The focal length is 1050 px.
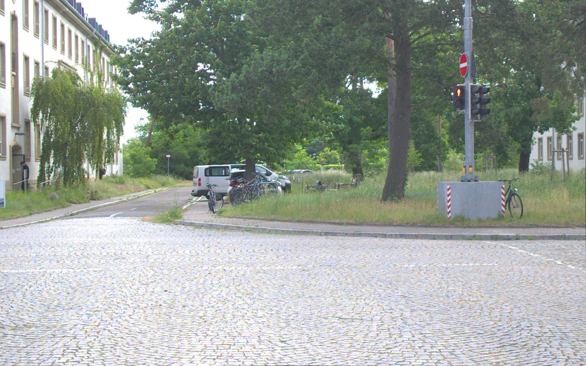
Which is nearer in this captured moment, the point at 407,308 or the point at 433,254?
the point at 407,308

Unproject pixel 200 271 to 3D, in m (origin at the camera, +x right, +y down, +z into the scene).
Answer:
(-1.35, 1.37, 15.60)

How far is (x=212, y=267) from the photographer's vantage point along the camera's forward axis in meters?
16.1

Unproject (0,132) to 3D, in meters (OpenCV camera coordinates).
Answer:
(-13.36, -2.13, 48.03)

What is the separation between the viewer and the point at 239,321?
10378 millimetres

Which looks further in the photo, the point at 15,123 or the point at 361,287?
the point at 15,123

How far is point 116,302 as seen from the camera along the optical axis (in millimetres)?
11912

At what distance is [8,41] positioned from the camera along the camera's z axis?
49.6 m

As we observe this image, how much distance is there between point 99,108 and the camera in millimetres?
55336

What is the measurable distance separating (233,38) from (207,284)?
1193 inches

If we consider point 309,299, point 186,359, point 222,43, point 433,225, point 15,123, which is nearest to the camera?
point 186,359

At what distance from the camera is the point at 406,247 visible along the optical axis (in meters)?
19.5

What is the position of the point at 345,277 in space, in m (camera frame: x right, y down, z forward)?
(0.78, 1.37, 14.76)

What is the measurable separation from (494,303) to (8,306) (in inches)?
215

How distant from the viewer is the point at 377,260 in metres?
17.0

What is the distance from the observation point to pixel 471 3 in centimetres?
2827

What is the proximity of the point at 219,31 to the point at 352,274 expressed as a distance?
29.7 meters

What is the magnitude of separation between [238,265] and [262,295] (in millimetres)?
3917

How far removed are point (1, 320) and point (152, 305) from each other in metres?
1.70

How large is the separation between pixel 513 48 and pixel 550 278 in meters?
20.8

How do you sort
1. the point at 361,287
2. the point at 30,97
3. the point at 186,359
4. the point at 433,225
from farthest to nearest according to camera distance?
1. the point at 30,97
2. the point at 433,225
3. the point at 361,287
4. the point at 186,359

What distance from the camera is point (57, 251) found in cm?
1941

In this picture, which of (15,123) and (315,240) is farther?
(15,123)
